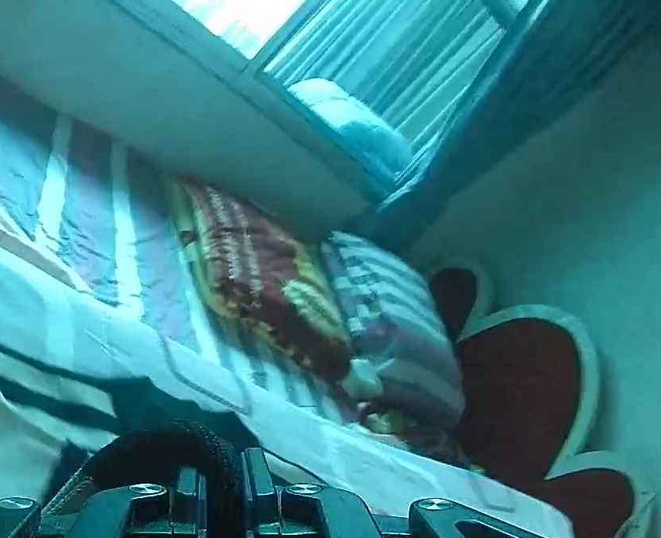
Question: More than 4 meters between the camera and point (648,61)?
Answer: no

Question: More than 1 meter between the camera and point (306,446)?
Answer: no

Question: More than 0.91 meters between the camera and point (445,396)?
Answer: yes

